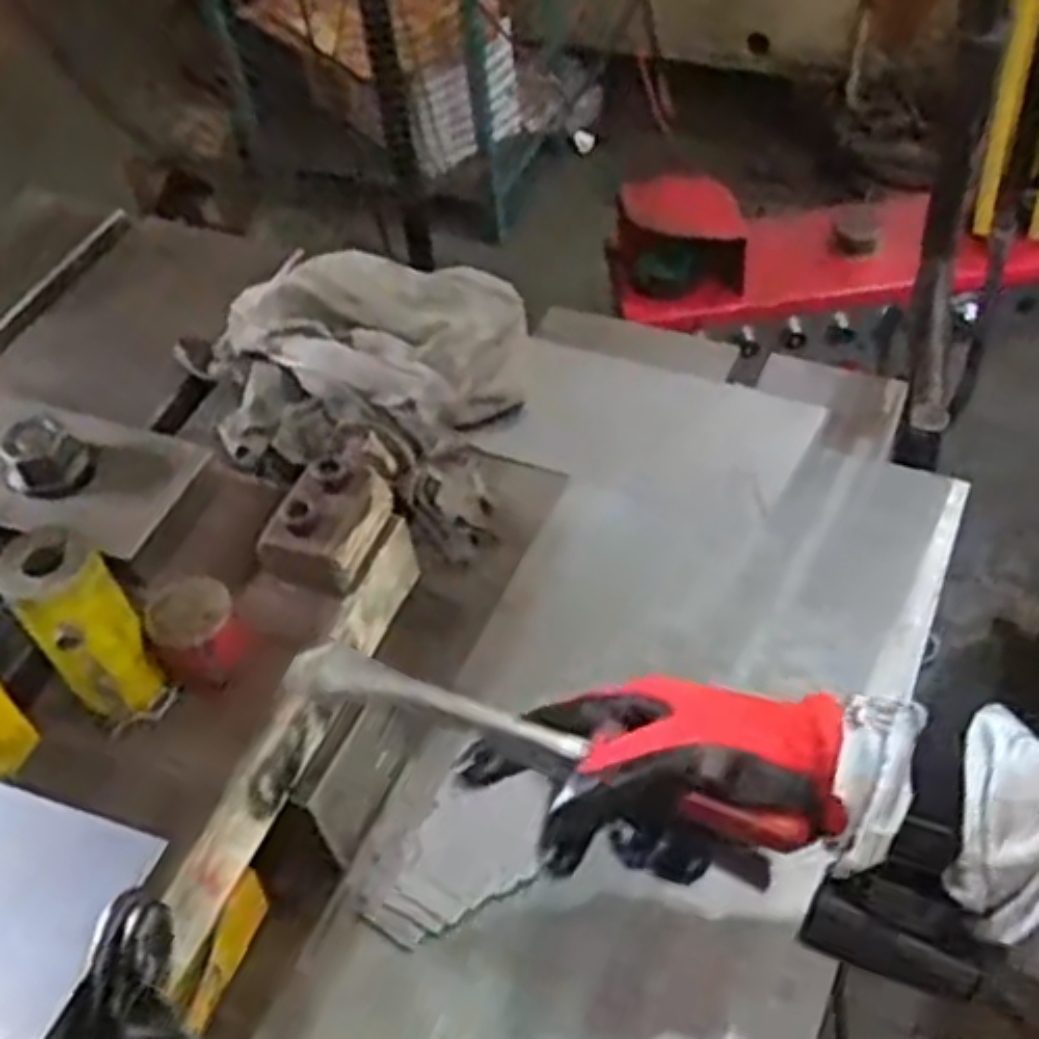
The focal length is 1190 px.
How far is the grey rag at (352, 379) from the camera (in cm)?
84.1
